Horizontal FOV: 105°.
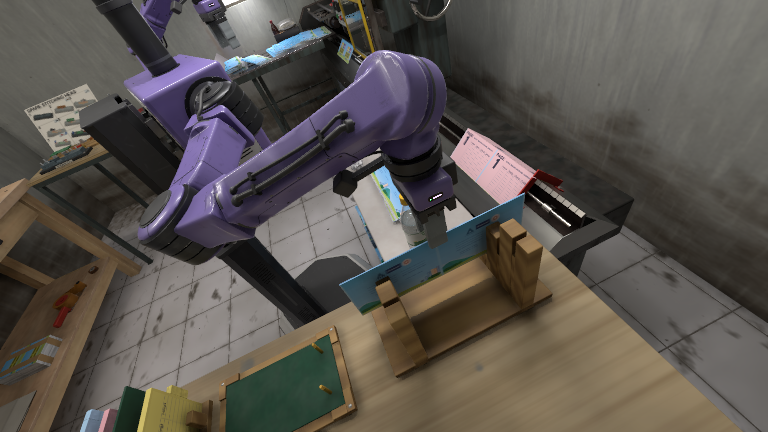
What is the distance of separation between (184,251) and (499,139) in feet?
3.543

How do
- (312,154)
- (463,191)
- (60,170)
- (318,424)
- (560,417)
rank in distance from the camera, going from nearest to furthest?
(312,154) → (560,417) → (318,424) → (463,191) → (60,170)

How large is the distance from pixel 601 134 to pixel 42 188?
120.78 inches

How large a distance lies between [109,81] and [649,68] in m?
3.558

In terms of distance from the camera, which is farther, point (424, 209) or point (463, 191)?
point (463, 191)

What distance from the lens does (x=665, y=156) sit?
1.128m

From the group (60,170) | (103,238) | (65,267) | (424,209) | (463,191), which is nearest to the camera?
(424,209)

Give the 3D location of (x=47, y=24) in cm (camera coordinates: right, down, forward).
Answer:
(-243.7, -138.7, 213.8)

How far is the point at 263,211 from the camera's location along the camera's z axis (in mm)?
347

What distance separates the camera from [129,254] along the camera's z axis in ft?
8.169

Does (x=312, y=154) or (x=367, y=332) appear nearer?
(x=312, y=154)

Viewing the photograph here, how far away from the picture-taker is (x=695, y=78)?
937 mm

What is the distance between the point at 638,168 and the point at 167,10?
184.3cm

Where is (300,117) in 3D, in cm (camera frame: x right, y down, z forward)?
(-89.5, -105.6, 316.5)

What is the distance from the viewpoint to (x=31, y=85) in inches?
90.61

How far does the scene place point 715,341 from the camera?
1.065 m

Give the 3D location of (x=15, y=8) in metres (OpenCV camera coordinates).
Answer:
(-2.550, -1.436, 2.042)

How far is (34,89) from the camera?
2321mm

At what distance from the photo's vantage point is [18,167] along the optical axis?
2.370m

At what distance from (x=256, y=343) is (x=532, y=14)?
2.151 meters

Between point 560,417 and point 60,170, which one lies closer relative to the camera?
point 560,417

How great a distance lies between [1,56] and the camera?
84.85 inches

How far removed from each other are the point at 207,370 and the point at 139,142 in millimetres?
1393
